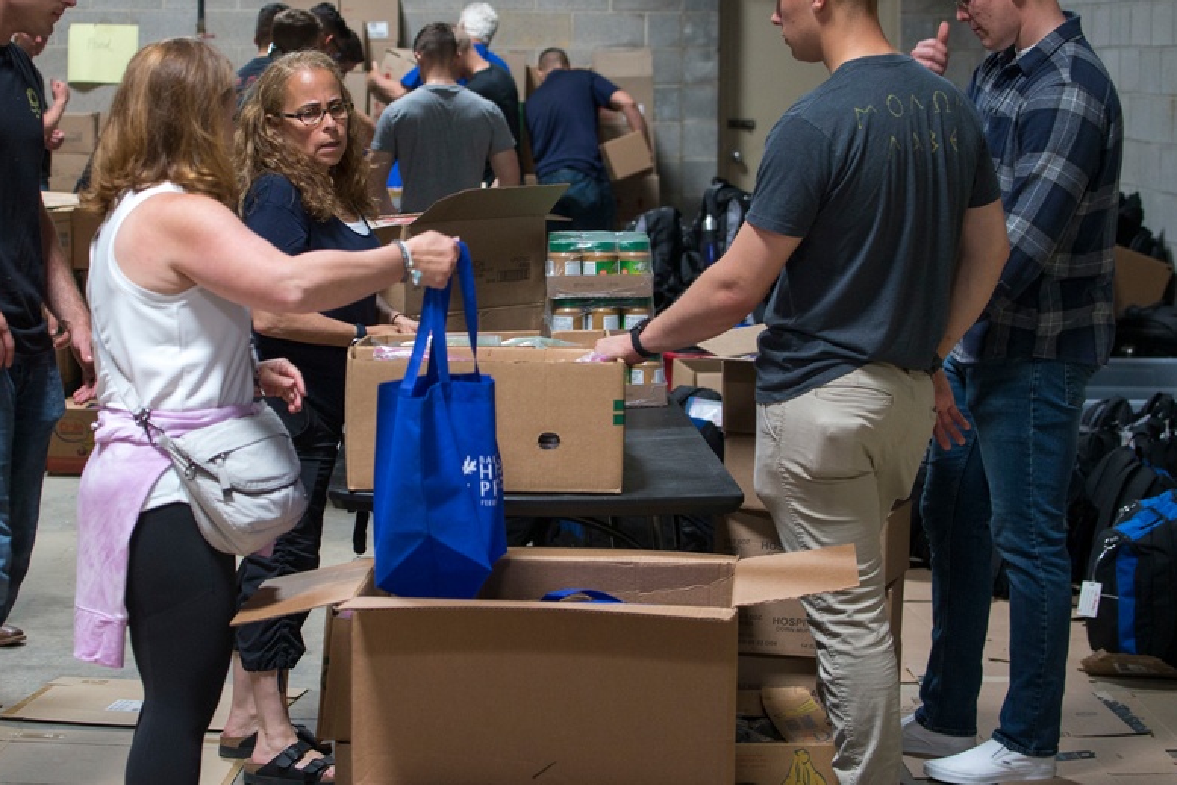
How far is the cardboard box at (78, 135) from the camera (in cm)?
779.7
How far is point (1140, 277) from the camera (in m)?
5.68
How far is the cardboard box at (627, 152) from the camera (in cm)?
753.9
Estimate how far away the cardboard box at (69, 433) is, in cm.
541.8
